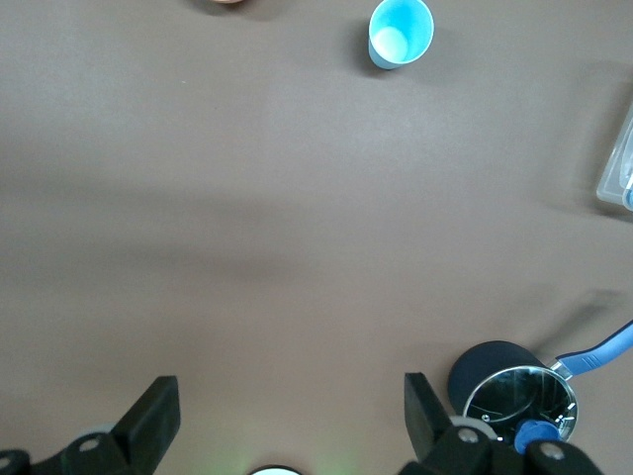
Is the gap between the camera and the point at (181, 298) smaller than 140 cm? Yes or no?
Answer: Yes.
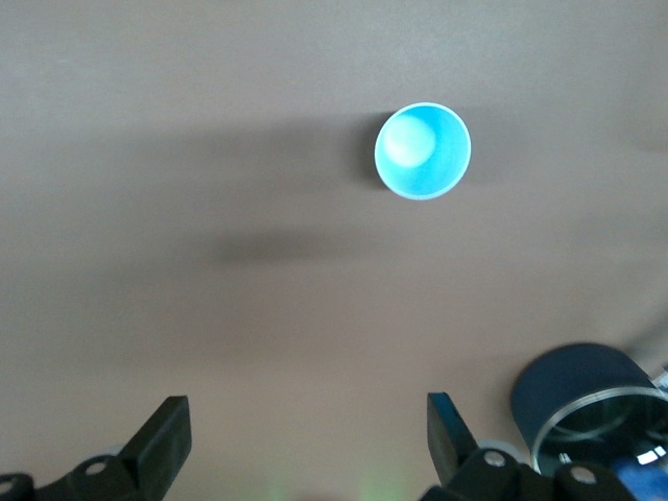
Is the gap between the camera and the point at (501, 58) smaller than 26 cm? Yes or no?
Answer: No.
